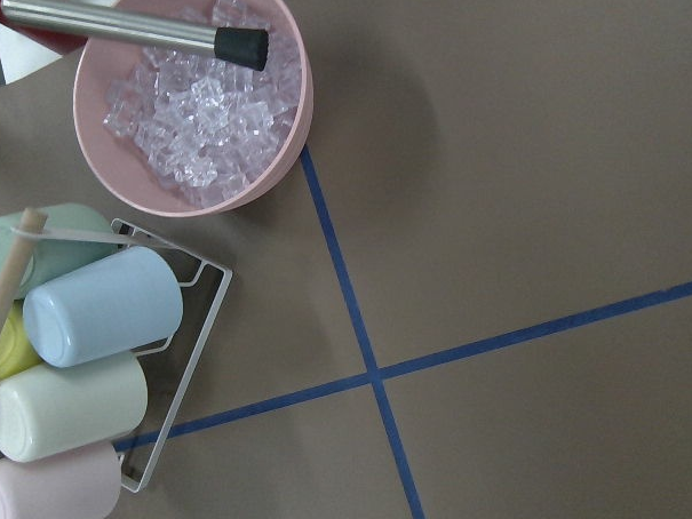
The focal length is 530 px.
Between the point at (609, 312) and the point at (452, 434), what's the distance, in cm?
15.6 centimetres
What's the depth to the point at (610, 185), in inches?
16.1 inches
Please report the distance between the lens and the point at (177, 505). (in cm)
49.5 centimetres
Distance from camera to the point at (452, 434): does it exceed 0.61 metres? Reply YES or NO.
NO
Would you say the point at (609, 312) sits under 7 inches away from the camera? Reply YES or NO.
NO
